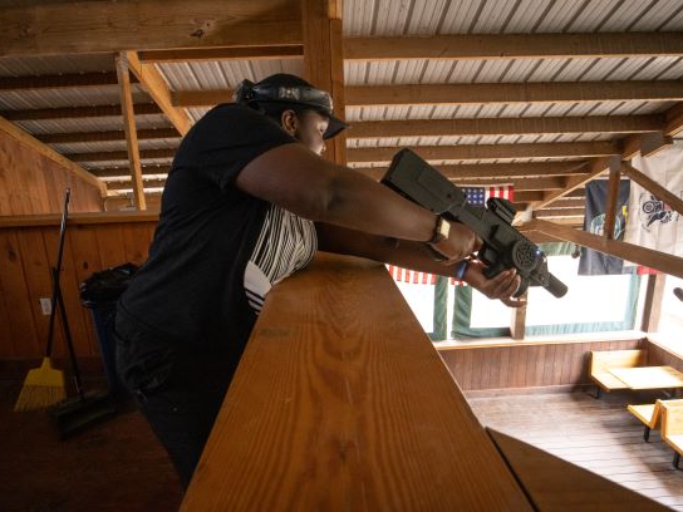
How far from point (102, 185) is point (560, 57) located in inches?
362

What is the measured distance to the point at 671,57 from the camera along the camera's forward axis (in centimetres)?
456

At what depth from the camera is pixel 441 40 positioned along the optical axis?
401cm

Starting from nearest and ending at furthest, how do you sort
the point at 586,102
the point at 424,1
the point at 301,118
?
the point at 301,118
the point at 424,1
the point at 586,102

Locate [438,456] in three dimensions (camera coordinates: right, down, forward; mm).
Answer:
(97, 201, 350)

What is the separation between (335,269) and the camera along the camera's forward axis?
48.7 inches

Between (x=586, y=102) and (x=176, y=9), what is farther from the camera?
(x=586, y=102)

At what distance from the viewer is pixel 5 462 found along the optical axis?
1948 millimetres

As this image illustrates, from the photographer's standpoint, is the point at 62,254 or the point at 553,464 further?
the point at 62,254

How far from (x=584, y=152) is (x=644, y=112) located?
41.7 inches

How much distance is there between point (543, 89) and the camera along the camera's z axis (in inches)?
199

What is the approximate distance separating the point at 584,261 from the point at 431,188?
817cm

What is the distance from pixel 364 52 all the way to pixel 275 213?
12.1 feet

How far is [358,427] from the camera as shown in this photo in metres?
0.39

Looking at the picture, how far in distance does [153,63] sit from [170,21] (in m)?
1.31

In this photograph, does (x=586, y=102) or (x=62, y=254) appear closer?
(x=62, y=254)

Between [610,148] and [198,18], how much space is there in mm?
7709

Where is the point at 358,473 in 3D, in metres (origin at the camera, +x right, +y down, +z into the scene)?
(0.02, 0.20, 0.32)

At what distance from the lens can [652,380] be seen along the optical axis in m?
7.43

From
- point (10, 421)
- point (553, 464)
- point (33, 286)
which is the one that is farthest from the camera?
point (33, 286)

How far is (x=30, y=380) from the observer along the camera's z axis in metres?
2.33

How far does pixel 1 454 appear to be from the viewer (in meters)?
2.00

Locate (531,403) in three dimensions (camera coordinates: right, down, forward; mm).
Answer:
(4402, 3423, 8169)
